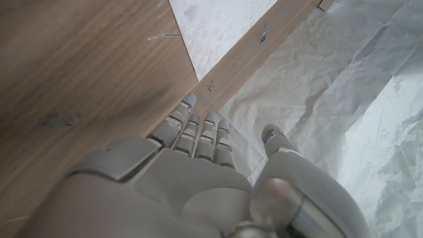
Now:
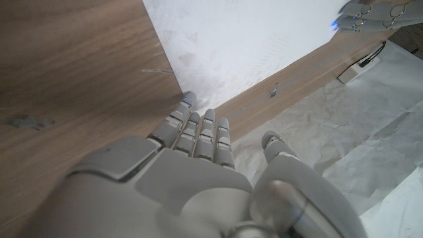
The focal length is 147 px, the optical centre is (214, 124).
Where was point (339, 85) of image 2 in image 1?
[320, 14]
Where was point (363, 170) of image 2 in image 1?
[347, 92]
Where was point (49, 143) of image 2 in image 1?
[79, 137]
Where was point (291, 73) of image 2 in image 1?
[277, 11]
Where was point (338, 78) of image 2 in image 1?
[319, 6]
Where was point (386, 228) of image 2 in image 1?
[367, 134]
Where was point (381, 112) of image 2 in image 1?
[361, 32]
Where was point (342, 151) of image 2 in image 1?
[329, 80]
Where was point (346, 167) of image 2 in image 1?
[333, 94]
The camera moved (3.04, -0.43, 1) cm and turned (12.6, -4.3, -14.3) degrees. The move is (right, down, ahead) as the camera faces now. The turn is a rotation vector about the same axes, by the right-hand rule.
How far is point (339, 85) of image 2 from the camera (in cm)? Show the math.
In image 1: (320, 14)
Lens distortion: small, but non-square pixels can throw off triangulation
Depth by eye ≈ 63.6 cm
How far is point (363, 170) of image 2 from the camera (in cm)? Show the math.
In image 1: (347, 92)
Lens distortion: small
Without the rotation = (347, 92) rotated by (-12.6, 4.3, 14.3) degrees = (369, 161)
Disparity in y = 161 - 170 = -9 px, too small to triangulate
Depth by eye ≈ 45.7 cm
